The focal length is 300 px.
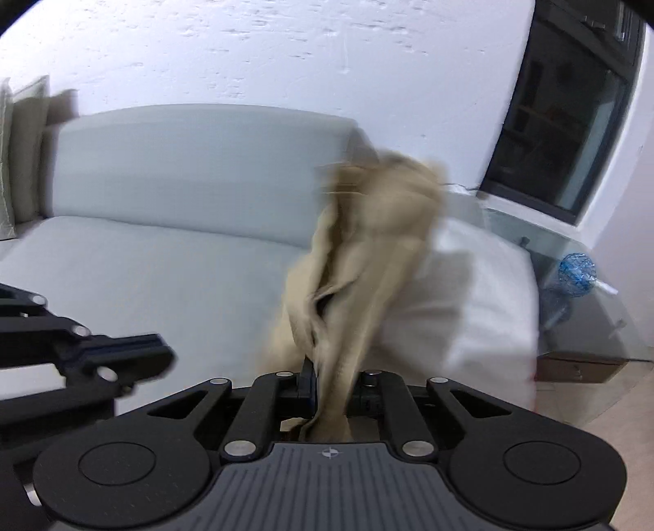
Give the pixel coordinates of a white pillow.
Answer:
[478, 310]

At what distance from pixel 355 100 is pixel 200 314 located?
46.2cm

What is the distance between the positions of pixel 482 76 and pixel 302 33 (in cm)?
34.4

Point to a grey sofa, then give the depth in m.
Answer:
(171, 261), 0.418 m

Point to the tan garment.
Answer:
[368, 261]

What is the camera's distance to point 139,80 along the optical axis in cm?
47.2

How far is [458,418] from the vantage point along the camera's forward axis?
0.065m

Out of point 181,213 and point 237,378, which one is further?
point 181,213

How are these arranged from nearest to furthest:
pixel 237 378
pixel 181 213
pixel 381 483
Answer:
pixel 381 483, pixel 237 378, pixel 181 213

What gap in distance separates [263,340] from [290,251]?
175 mm

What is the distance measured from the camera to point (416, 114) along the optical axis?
50.3cm

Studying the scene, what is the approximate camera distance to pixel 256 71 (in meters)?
0.463

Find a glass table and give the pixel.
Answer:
[604,322]

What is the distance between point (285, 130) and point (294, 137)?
22 millimetres

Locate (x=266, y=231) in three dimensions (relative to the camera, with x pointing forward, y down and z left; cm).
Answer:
(54.2, -10.3, 12.1)

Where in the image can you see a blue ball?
[576,272]

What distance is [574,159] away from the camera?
0.526 metres

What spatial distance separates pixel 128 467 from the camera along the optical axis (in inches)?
1.65

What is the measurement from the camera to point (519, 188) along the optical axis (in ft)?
2.011

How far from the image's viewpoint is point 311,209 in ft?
1.730

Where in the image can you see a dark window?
(560, 106)

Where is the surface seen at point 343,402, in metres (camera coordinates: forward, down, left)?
(0.090, 0.036, -0.004)

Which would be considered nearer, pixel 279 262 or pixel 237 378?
pixel 237 378
